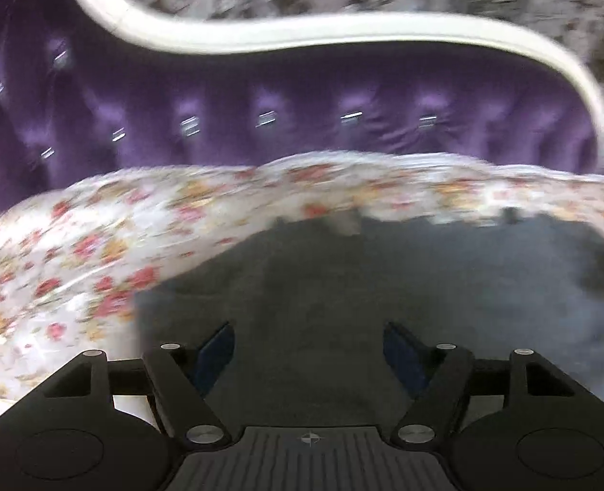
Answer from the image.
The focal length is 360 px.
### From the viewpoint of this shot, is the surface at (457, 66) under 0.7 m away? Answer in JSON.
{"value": true}

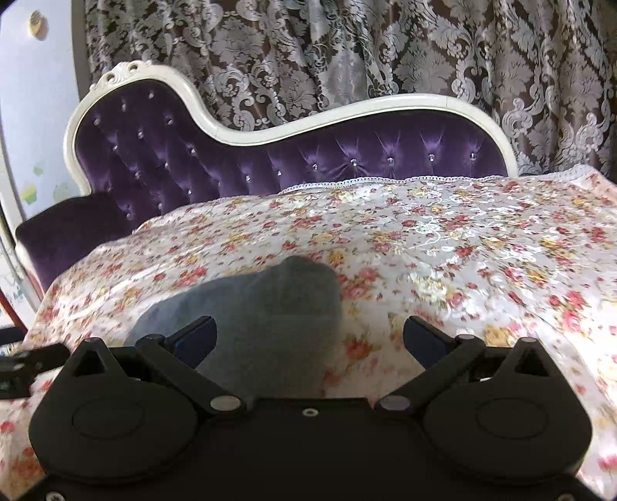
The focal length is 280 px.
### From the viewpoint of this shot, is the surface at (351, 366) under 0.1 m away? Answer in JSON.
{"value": false}

